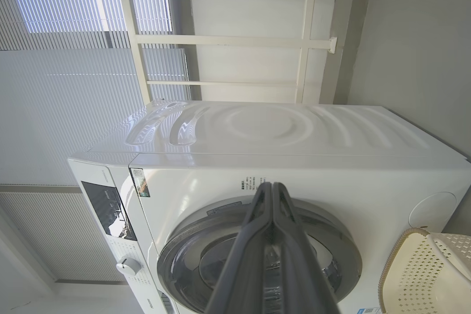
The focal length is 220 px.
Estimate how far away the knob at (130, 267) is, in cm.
45.0
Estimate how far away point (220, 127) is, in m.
0.464
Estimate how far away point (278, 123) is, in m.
0.494
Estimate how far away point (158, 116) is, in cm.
50.2
